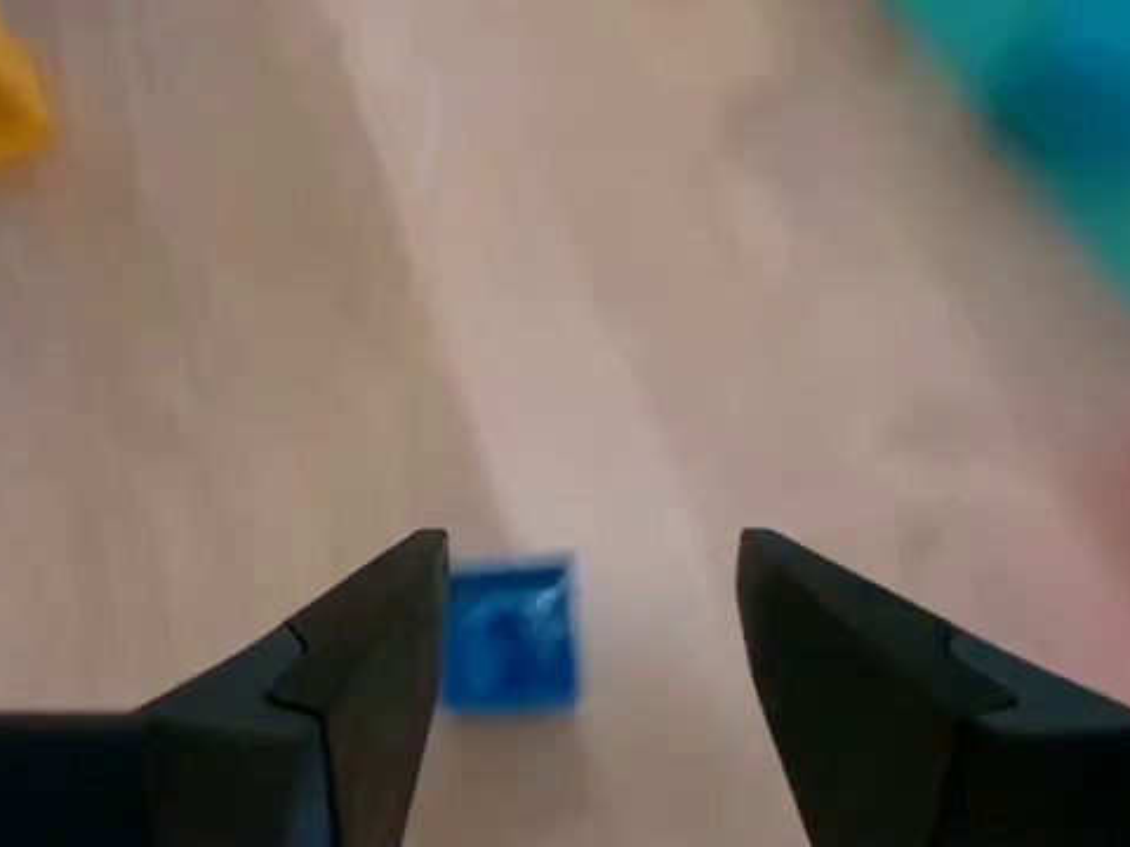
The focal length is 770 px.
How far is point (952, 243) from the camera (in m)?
0.223
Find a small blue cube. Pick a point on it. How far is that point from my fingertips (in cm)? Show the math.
Where the fingertips would meet: at (597, 557), depth: about 10.9 cm
Small blue cube: at (516, 634), depth: about 17.4 cm
Forward = object depth - fingertip depth = 17.4 - 10.9 = 6.5 cm
Right of the fingertips: about -1.2 cm
Down from the fingertips: about 2.9 cm
Total distance = sqrt(forward^2 + right^2 + down^2) = sqrt(6.5^2 + (-1.2)^2 + 2.9^2) = 7.2 cm
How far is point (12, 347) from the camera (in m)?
0.229
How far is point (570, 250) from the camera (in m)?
0.229
